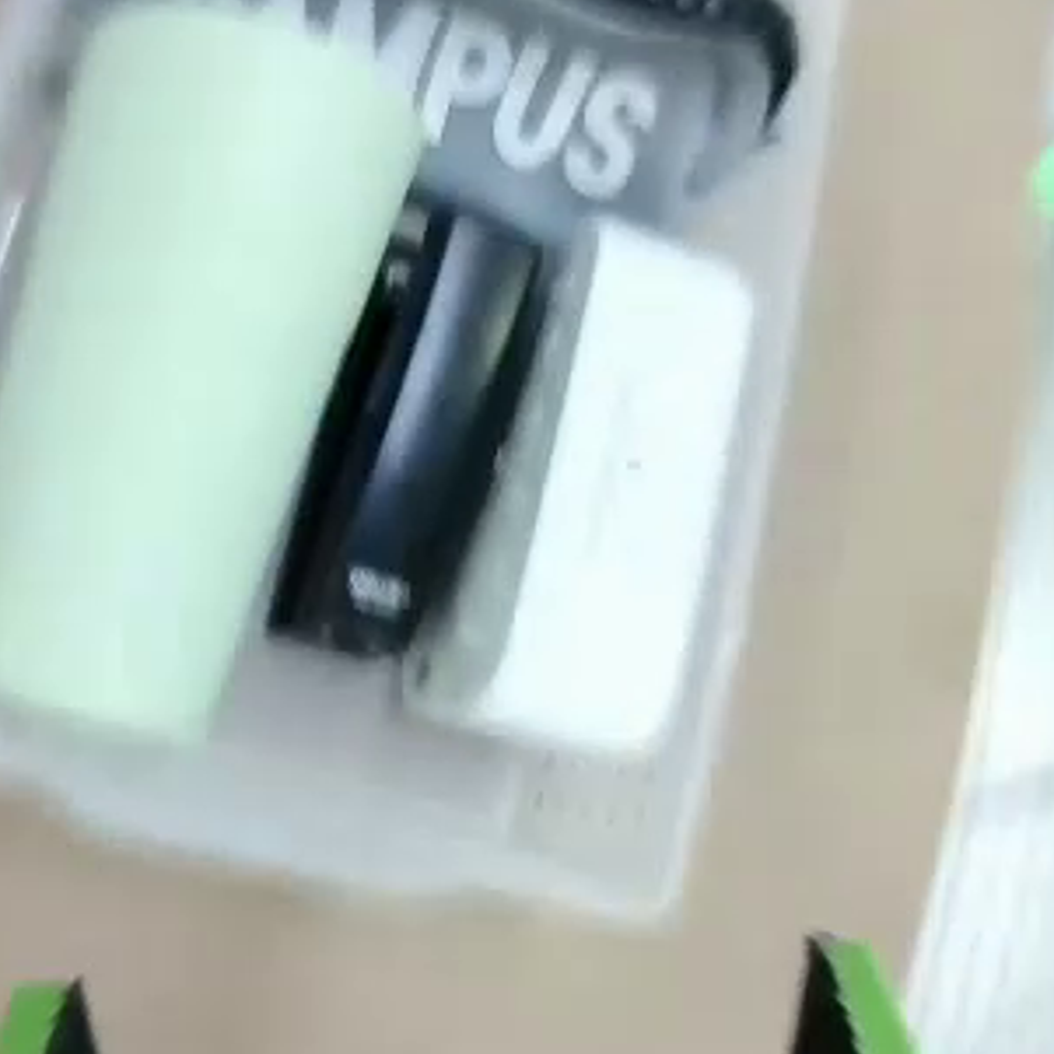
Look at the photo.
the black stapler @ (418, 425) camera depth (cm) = 31.7
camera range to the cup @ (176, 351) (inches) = 10.3
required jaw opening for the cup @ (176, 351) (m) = 0.075
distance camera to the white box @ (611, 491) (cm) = 31.2
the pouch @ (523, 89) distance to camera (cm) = 32.3
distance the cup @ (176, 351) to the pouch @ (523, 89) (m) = 0.138
